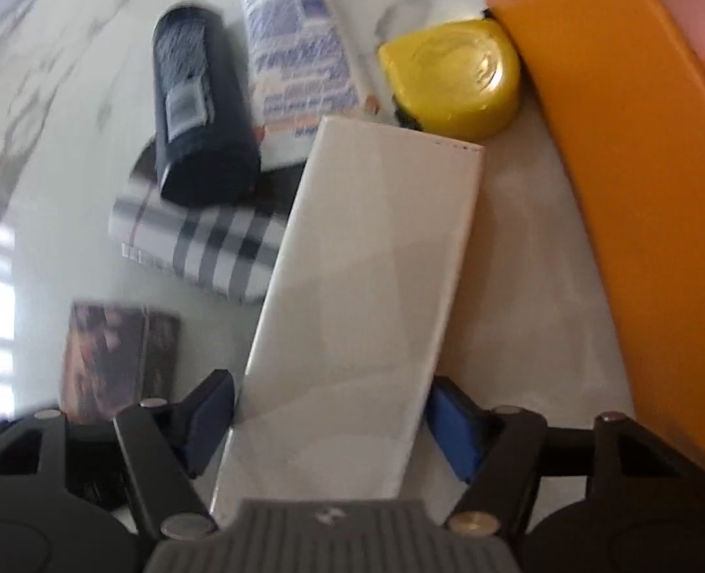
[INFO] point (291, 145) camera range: 186mm
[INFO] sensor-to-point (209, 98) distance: 174mm
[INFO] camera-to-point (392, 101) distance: 183mm
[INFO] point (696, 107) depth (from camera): 52mm
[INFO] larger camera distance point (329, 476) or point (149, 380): point (149, 380)
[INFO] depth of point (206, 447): 106mm
